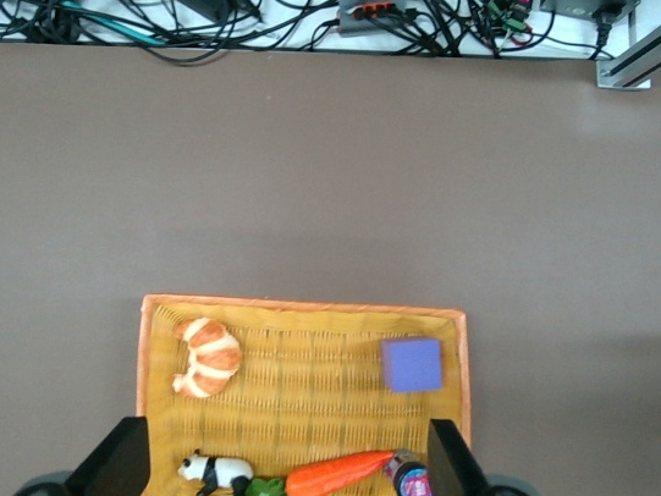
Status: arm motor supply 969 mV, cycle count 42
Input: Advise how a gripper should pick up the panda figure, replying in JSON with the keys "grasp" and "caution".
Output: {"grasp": "close the fingers gently around the body from above", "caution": "avoid knocking the neighbouring items and the basket wall"}
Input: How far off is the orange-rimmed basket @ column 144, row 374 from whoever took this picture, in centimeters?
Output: 54.8 centimetres.
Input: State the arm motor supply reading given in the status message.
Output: The arm motor supply reading is 969 mV.
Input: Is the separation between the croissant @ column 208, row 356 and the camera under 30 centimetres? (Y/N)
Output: N
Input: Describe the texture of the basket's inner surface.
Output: Woven, wicker-like
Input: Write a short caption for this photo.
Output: Assorted small items in a yellow basket
